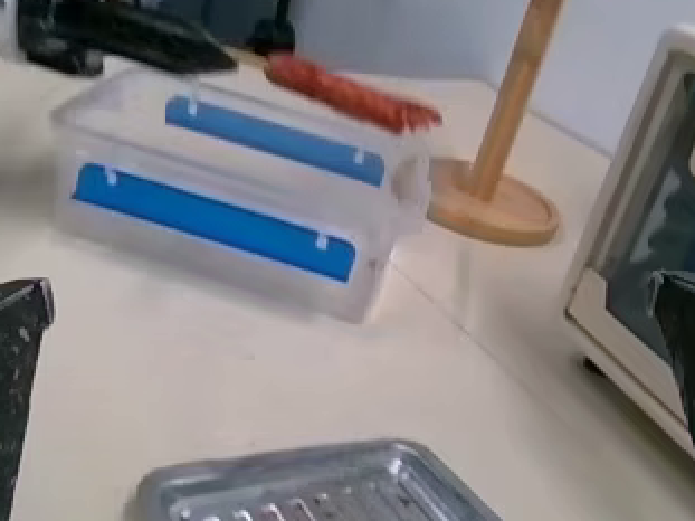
in the picture how much farther away point (432, 323) is than point (499, 495)
Report lengths in cm. Return JSON.
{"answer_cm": 13}
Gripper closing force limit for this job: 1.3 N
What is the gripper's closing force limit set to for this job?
The closing force limit is set to 1.3 N.
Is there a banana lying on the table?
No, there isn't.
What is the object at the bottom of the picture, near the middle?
It is a shiny metal tray with ridges.
Tell me which of the sausage at (349, 92) and point (365, 133) is more distant from the lens. Return JSON.
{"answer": "point (365, 133)"}
distance from camera to point (110, 206), in cm? Return JSON.
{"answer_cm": 44}
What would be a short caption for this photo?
Robot workspace on a pale tabletop
